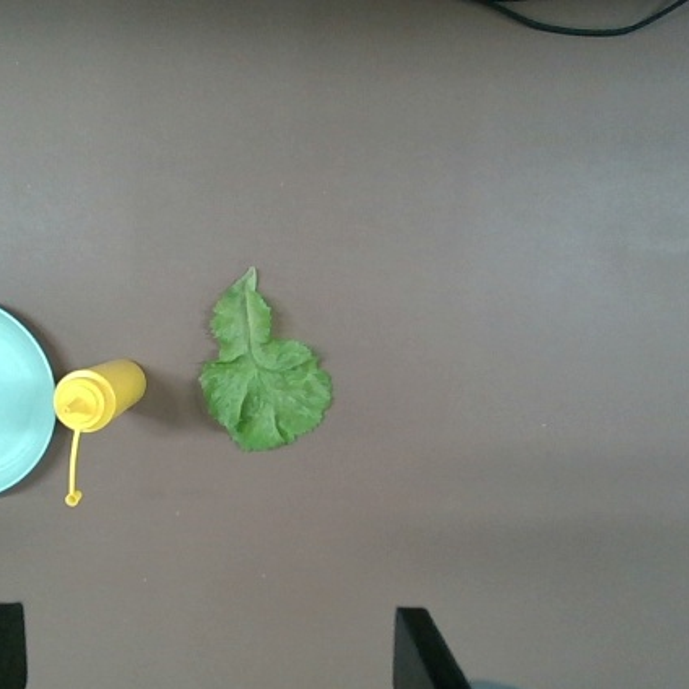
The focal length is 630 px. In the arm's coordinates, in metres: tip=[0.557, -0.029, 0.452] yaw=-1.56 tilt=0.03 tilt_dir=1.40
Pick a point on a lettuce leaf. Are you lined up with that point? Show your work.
Lettuce leaf: pixel (265, 385)
Spot straight below the gripper: (255, 404)
Error right in the picture ≈ 0.010 m
Error up in the picture ≈ 0.018 m
Picture right, in the arm's axes = (cos(yaw), sin(yaw)) = (cos(-1.56), sin(-1.56)) = (0.011, -1.000)
Picture up, in the arm's axes = (-sin(yaw), cos(yaw)) = (1.000, 0.011)
Move = error right × picture right + error up × picture up = 0.010 × (0.011, -1.000) + 0.018 × (1.000, 0.011) = (0.018, -0.010) m
New position = tip + move = (0.557, -0.029) + (0.018, -0.010) = (0.575, -0.039) m
Length of the move = √(0.018² + (-0.010)²) = 0.021 m
Lined up (within 0.02 m)? 0.021 ≥ 0.02, so no
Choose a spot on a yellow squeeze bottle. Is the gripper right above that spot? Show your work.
Yellow squeeze bottle: pixel (93, 397)
Spot straight below the gripper: (255, 404)
Error right in the picture ≈ -0.116 m
Error up in the picture ≈ 0.024 m
Picture right, in the arm's axes = (cos(yaw), sin(yaw)) = (cos(-1.56), sin(-1.56)) = (0.011, -1.000)
Picture up, in the arm's axes = (-sin(yaw), cos(yaw)) = (1.000, 0.011)
Move = error right × picture right + error up × picture up = -0.116 × (0.011, -1.000) + 0.024 × (1.000, 0.011) = (0.023, 0.116) m
New position = tip + move = (0.557, -0.029) + (0.023, 0.116) = (0.580, 0.087) m
Length of the move = √(0.023² + 0.116²) = 0.118 m
Lined up (within 0.02 m)? 0.118 ≥ 0.02, so no
